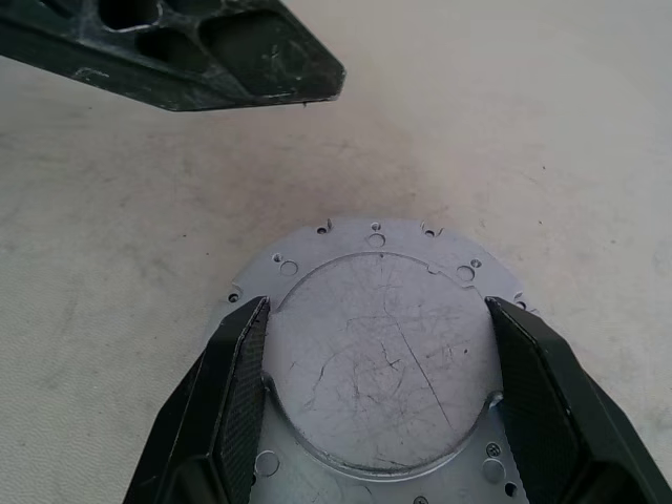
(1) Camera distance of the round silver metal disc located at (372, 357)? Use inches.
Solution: 3.7 in
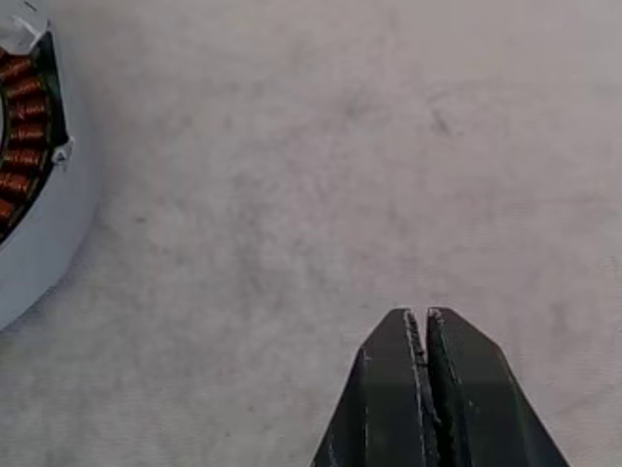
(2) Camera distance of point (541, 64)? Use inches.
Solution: 7.5 in
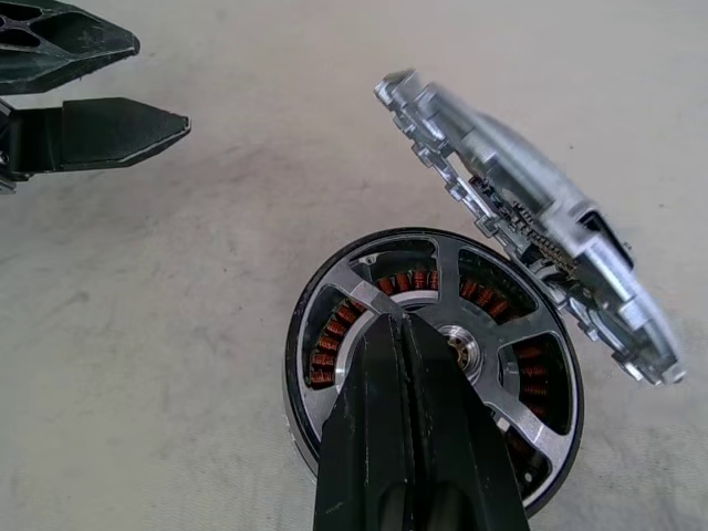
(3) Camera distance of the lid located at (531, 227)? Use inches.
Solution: 3.5 in
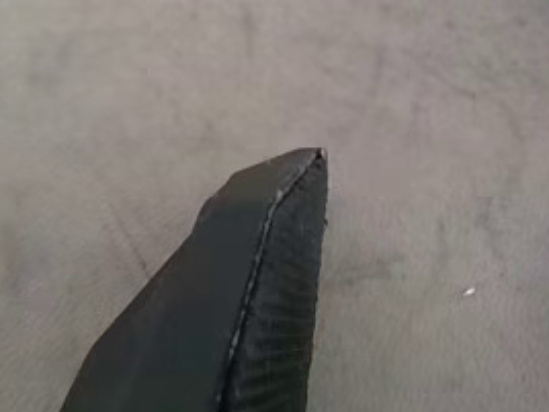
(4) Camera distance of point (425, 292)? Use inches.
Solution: 3.5 in
